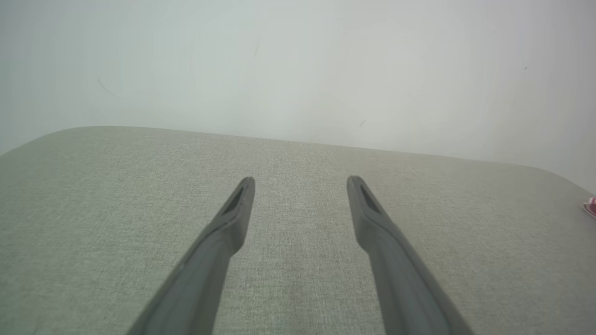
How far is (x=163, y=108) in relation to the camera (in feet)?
1.67

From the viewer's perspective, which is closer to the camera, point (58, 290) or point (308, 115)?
point (58, 290)

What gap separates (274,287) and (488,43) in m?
0.68

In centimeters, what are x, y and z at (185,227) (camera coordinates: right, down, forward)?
(-9.9, 4.3, 19.6)

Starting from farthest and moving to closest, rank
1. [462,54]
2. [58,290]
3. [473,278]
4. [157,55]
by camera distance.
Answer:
[462,54]
[157,55]
[473,278]
[58,290]

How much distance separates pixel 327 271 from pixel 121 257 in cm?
15.8

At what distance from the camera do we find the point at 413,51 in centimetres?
49.3

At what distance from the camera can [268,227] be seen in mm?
208

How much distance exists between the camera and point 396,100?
0.55 m

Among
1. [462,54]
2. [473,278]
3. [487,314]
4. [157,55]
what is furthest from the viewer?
[462,54]

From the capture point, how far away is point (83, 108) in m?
0.49

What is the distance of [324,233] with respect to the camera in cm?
21.1

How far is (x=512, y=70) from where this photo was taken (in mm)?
527

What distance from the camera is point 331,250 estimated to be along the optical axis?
197mm

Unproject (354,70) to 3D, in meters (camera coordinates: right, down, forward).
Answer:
(0.125, -0.243, 0.506)

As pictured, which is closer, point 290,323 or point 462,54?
point 290,323

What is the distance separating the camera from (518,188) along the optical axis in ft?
1.16

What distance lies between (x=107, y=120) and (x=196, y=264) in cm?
62.5

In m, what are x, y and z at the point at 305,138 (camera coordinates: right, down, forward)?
(0.016, -0.101, 0.582)

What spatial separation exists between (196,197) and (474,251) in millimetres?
285

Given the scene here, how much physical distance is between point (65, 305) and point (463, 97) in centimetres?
76.2

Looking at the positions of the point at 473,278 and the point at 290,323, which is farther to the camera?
the point at 473,278

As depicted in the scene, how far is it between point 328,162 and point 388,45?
1.108 ft
